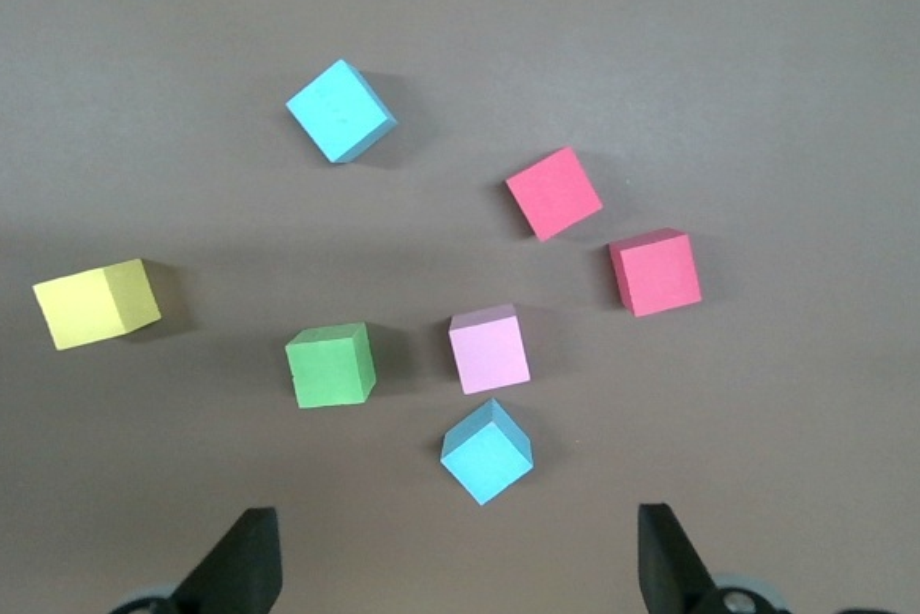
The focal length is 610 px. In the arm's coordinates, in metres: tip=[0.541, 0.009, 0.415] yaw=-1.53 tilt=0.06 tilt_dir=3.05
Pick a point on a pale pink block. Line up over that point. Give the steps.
Pale pink block: pixel (488, 348)
Going straight down, the gripper lands at: (488, 274)
Offset right in the image ≈ 0.001 m
Offset up in the image ≈ -0.054 m
Image right, in the arm's axes = (cos(yaw), sin(yaw)) = (cos(-1.53), sin(-1.53)) = (0.041, -0.999)
Image up, in the arm's axes = (-sin(yaw), cos(yaw)) = (0.999, 0.041)
Move = offset right × image right + offset up × image up = 0.001 × (0.041, -0.999) + (-0.054) × (0.999, 0.041) = (-0.054, -0.003) m
New position = tip + move = (0.541, 0.009) + (-0.054, -0.003) = (0.487, 0.006) m
Length of the move = √((-0.054)² + (-0.003)²) = 0.054 m
Lined up before moving (within 0.02 m)? 0.054 ≥ 0.02, so no
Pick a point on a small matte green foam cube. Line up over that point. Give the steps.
Small matte green foam cube: pixel (330, 360)
Going straight down, the gripper lands at: (488, 274)
Offset right in the image ≈ -0.136 m
Offset up in the image ≈ -0.064 m
Image right, in the arm's axes = (cos(yaw), sin(yaw)) = (cos(-1.53), sin(-1.53)) = (0.041, -0.999)
Image up, in the arm's axes = (-sin(yaw), cos(yaw)) = (0.999, 0.041)
Move = offset right × image right + offset up × image up = -0.136 × (0.041, -0.999) + (-0.064) × (0.999, 0.041) = (-0.070, 0.133) m
New position = tip + move = (0.541, 0.009) + (-0.070, 0.133) = (0.471, 0.142) m
Length of the move = √((-0.070)² + 0.133²) = 0.150 m
Lined up before moving (within 0.02 m)? 0.150 ≥ 0.02, so no
